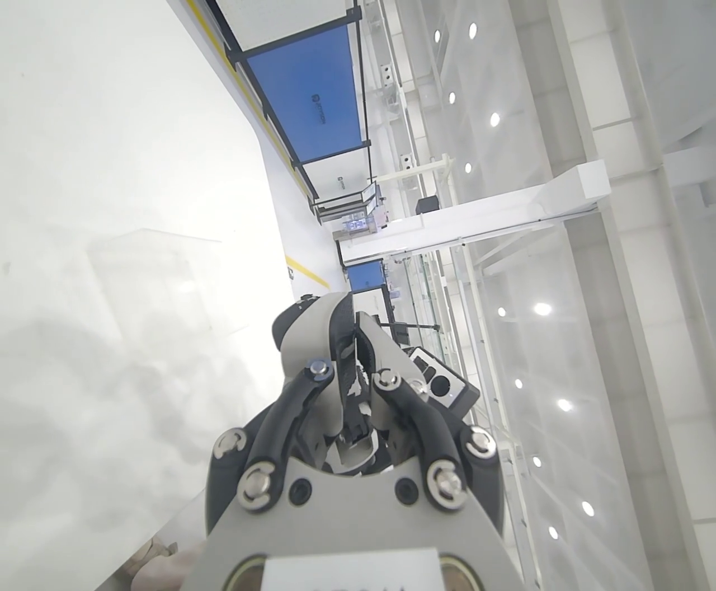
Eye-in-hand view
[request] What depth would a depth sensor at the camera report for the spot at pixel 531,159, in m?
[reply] In this image, the depth of the spot at pixel 531,159 is roughly 3.3 meters.
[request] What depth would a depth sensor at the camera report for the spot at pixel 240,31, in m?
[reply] Judging by eye, the spot at pixel 240,31 is 1.7 meters from the camera.
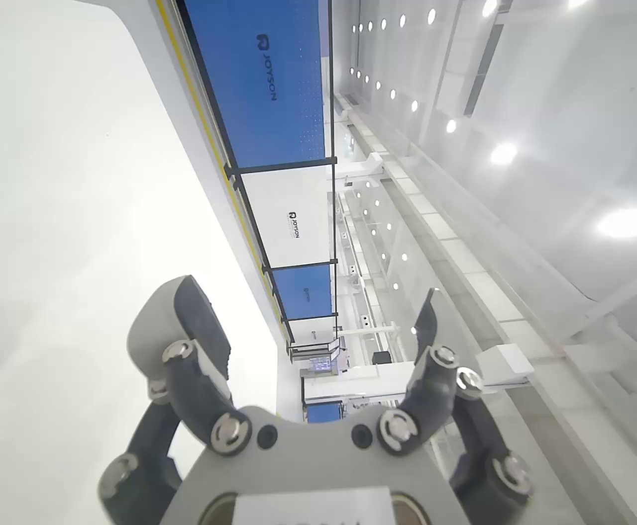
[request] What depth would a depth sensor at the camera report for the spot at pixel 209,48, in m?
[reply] In this image, the depth of the spot at pixel 209,48 is roughly 1.6 meters.
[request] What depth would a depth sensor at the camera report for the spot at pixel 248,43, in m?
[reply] Judging by eye, the spot at pixel 248,43 is 1.6 meters from the camera.
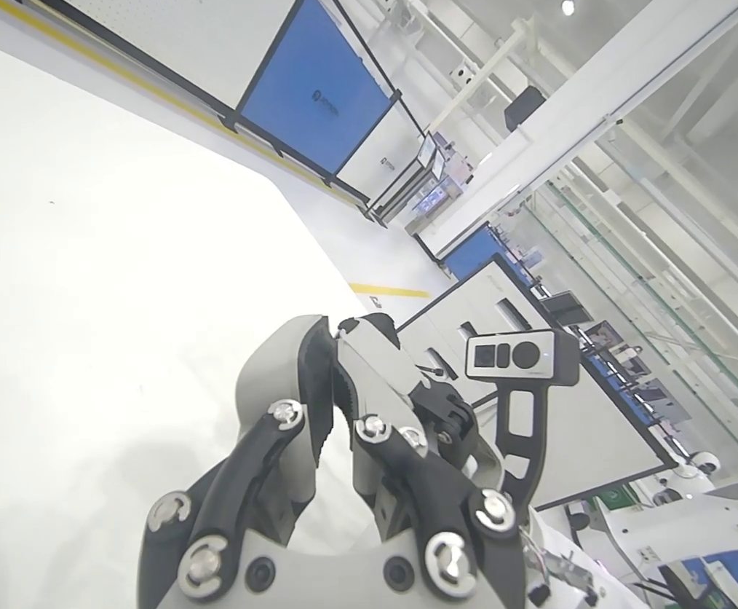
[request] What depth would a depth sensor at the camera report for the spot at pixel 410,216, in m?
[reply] In this image, the depth of the spot at pixel 410,216 is roughly 4.3 meters.
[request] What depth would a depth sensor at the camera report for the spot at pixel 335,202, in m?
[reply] Judging by eye, the spot at pixel 335,202 is 3.0 meters from the camera.
